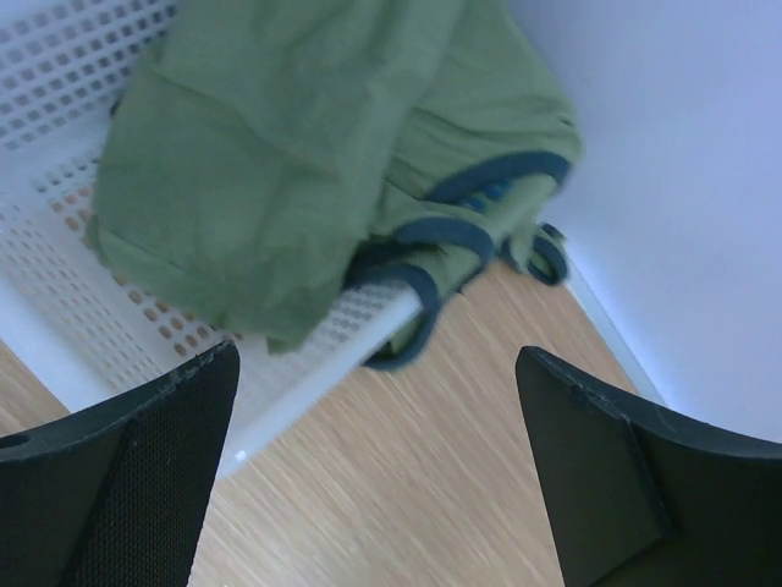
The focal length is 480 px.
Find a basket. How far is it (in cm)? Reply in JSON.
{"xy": [93, 336], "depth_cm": 27.0}
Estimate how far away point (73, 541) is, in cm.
7.0
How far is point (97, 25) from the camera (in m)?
0.278
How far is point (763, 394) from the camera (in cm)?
43.0
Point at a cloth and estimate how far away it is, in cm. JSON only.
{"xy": [306, 149], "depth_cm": 29.1}
